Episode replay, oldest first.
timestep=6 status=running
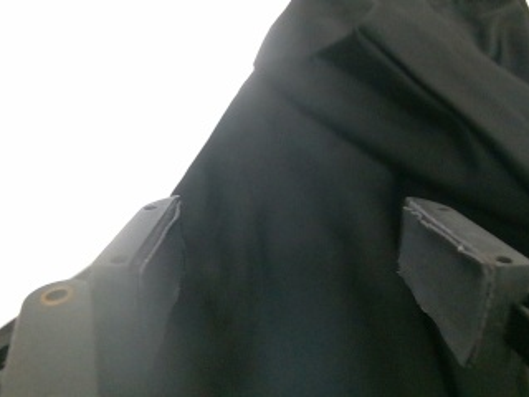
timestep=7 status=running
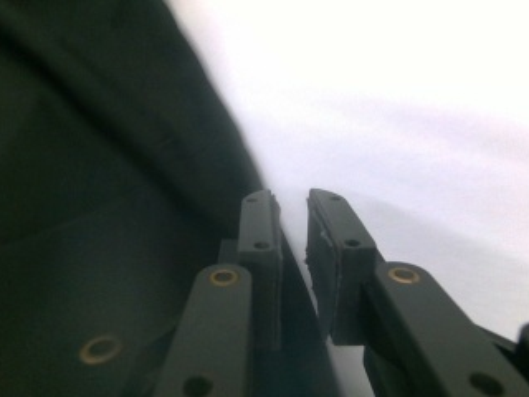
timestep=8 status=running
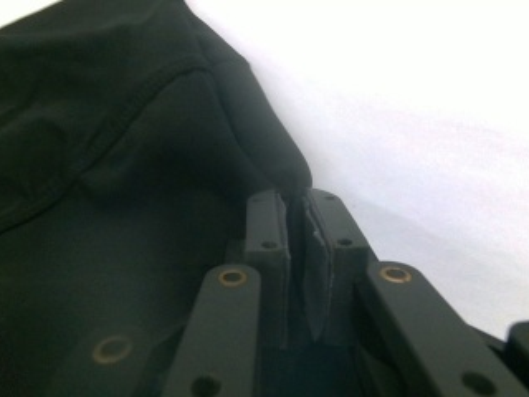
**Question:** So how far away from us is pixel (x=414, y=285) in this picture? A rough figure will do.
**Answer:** 6 centimeters

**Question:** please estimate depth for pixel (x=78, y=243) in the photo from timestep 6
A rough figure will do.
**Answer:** 16 centimeters

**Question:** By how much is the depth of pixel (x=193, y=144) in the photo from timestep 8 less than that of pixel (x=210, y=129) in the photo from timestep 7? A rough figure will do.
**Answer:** 4 centimeters

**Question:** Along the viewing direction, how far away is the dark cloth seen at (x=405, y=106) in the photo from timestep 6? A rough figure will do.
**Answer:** 17 centimeters

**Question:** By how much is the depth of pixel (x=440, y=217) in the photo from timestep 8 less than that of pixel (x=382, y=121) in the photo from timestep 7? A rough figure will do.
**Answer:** 3 centimeters

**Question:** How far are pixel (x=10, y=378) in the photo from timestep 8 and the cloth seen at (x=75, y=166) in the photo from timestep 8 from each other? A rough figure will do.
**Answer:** 7 centimeters

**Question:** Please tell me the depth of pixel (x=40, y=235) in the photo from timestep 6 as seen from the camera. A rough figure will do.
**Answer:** 16 centimeters

